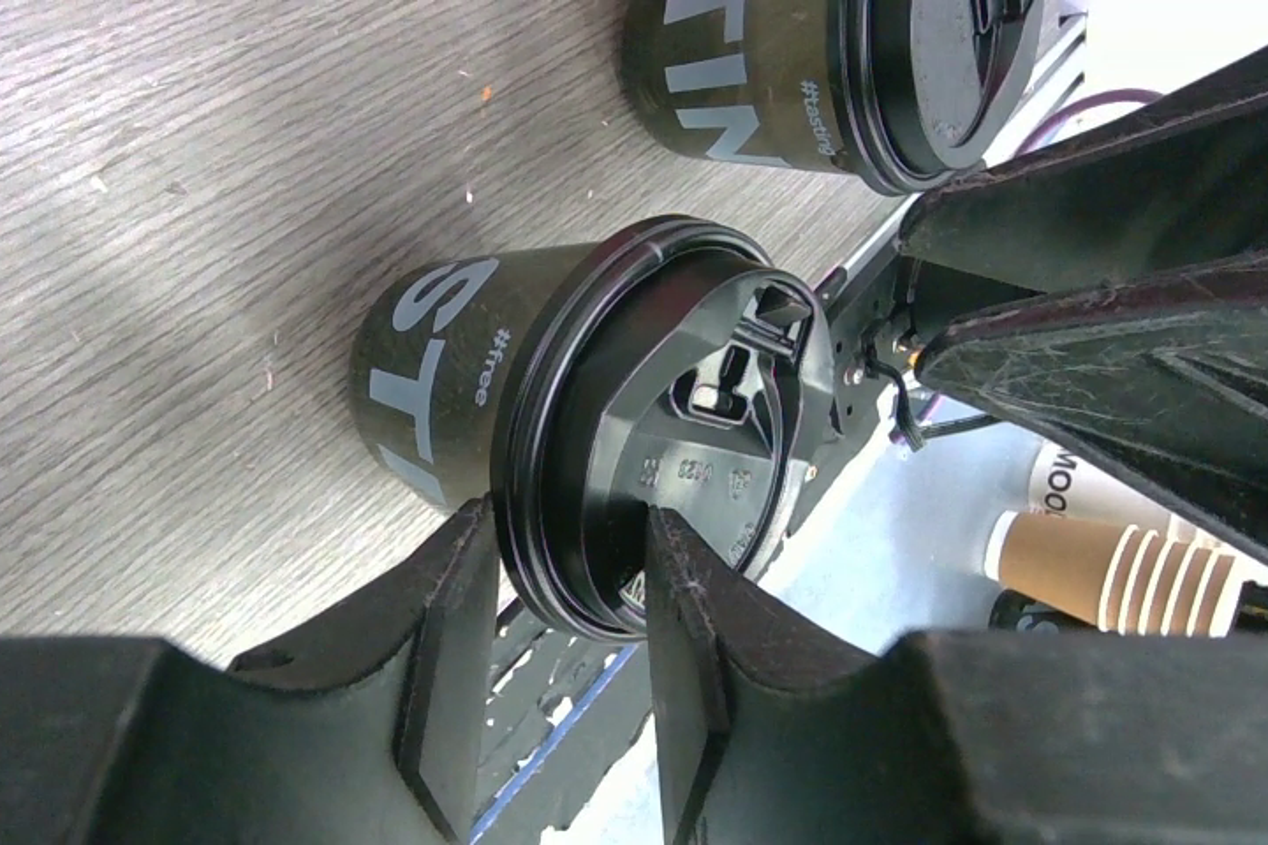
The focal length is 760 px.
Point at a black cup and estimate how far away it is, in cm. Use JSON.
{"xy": [867, 88], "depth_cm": 18.3}
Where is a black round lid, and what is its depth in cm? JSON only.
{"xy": [950, 44], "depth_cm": 19.2}
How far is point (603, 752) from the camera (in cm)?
32.0
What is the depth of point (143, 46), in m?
0.16
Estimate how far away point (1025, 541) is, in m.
0.64
